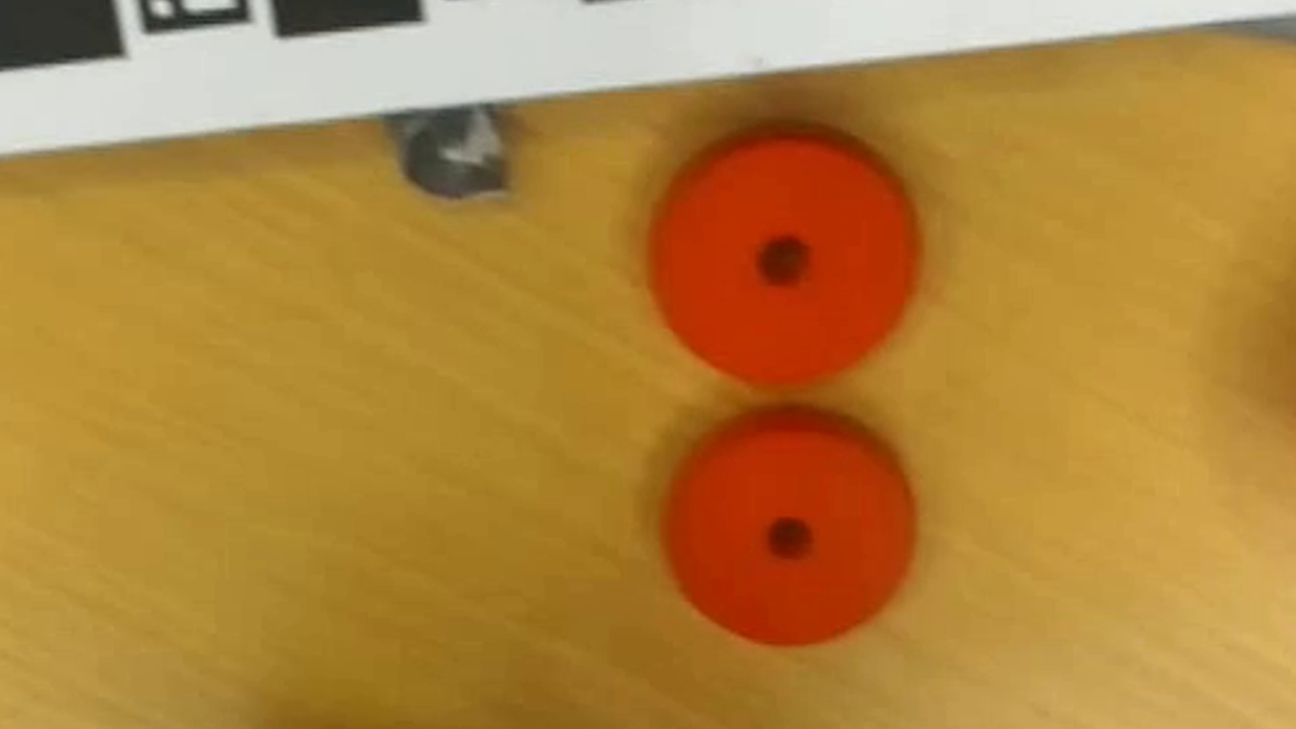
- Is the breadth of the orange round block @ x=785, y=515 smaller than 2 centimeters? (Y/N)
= N
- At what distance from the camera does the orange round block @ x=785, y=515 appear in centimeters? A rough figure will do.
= 29
